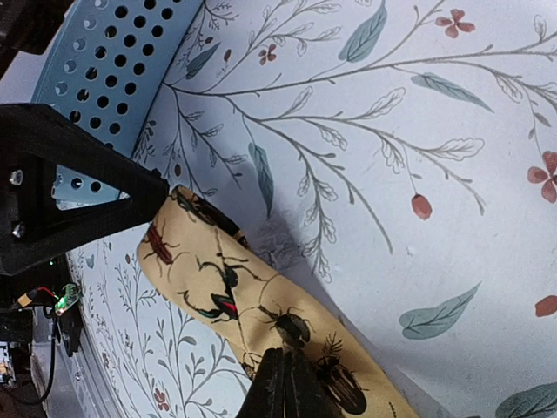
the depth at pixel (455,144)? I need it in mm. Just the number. 78
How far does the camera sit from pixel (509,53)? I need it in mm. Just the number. 68
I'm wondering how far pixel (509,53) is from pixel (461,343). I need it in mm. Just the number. 93
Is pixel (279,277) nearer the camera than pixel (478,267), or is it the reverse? pixel (478,267)
